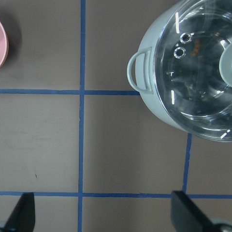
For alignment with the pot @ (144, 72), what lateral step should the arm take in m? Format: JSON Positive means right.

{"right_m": 0.087}

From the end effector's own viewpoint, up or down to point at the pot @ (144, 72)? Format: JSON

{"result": "up"}

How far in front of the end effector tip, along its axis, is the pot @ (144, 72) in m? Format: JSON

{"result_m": 0.213}

